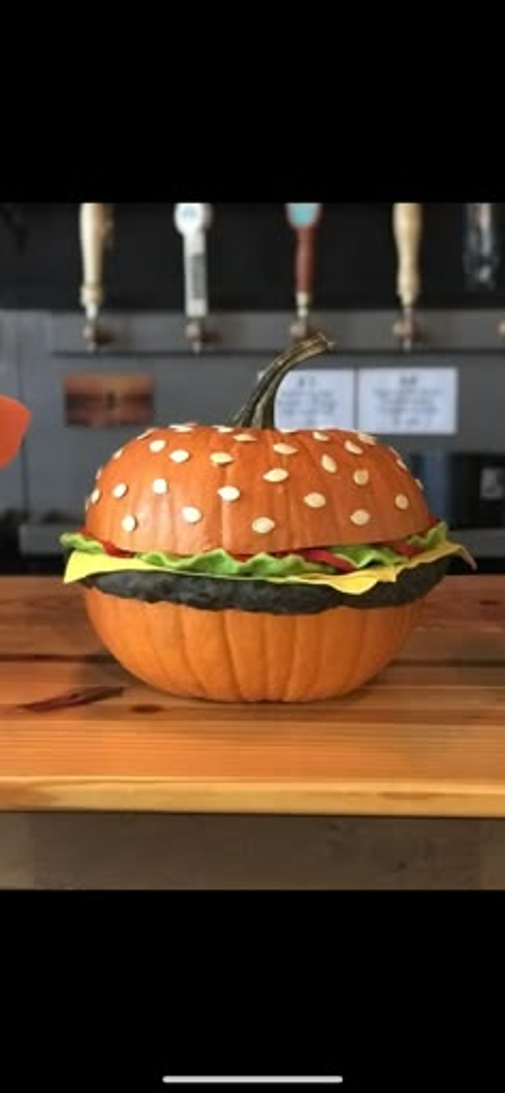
> How long is the green lettuce leaf near (270, 561) please? Give it in centimeters.
27 cm, roughly.
> From where this photo was taken, how far away is the yellow cheese slice near (339, 582)? Give it in centimeters.
Around 126 cm.
> Tell me: the beer tap near (95, 266) or the pumpkin near (255, 552), which is nearer the camera?
The pumpkin is closer to the camera.
